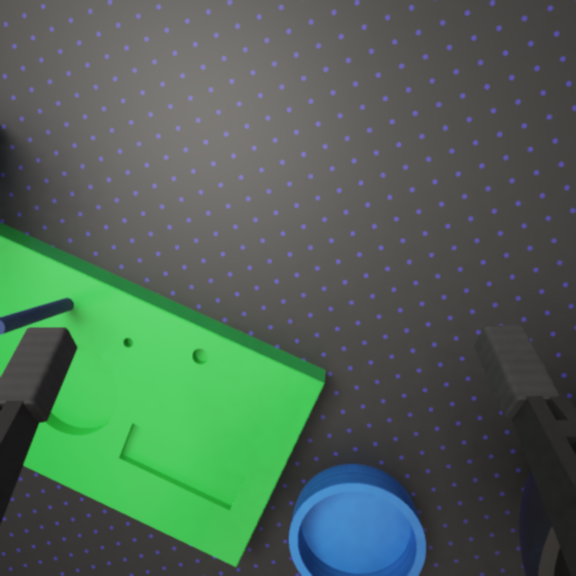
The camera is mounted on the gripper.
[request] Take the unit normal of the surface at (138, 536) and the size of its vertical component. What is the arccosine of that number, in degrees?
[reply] 0
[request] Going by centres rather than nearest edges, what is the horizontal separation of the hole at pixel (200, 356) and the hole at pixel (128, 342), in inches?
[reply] 1.4
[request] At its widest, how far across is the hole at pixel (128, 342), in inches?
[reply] 0.2
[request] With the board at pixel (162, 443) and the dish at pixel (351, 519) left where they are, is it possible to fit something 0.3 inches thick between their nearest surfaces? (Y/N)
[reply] Y
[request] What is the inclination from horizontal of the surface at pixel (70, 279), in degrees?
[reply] 0
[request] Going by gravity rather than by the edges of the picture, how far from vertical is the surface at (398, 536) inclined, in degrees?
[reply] 90
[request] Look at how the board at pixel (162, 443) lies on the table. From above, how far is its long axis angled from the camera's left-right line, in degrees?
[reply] 23
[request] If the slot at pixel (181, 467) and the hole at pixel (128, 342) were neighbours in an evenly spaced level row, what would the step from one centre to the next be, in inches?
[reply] 2.6
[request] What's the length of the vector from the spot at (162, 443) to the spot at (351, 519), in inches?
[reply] 4.0
